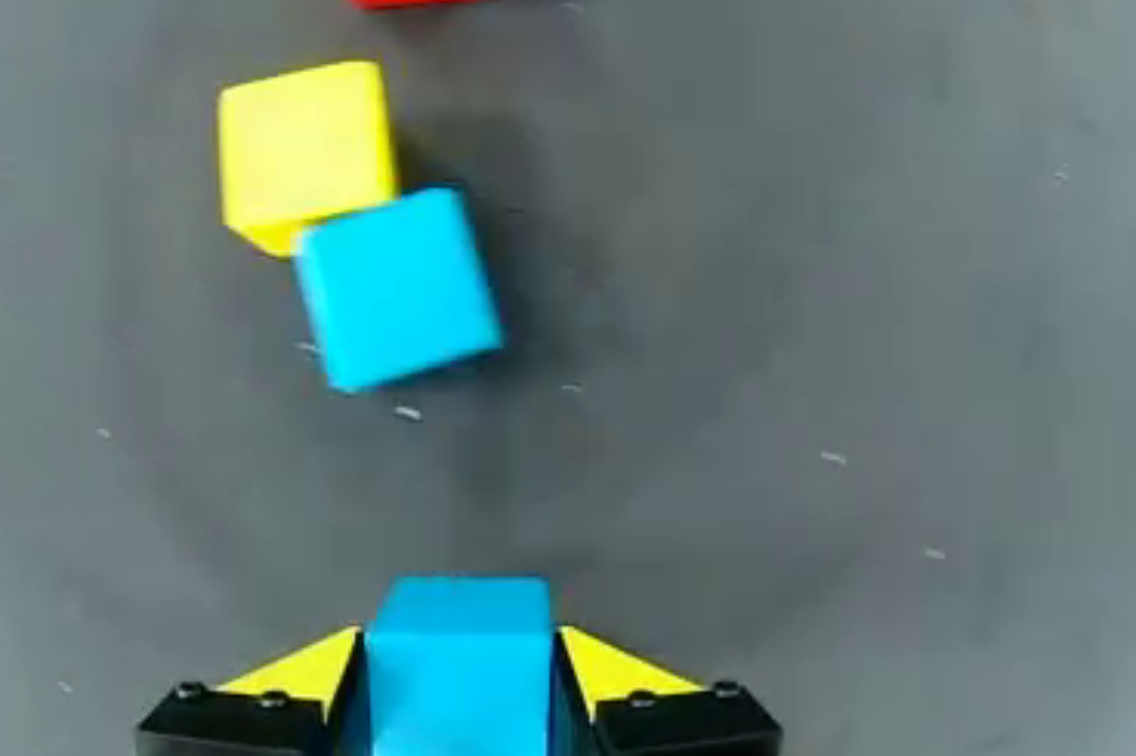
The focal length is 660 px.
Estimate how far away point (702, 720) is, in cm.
7.1
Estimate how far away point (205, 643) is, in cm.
14.6
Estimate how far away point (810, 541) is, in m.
0.15
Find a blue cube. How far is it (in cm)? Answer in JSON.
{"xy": [390, 276], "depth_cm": 11.2}
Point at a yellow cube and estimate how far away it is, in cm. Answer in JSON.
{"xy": [300, 137], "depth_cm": 11.0}
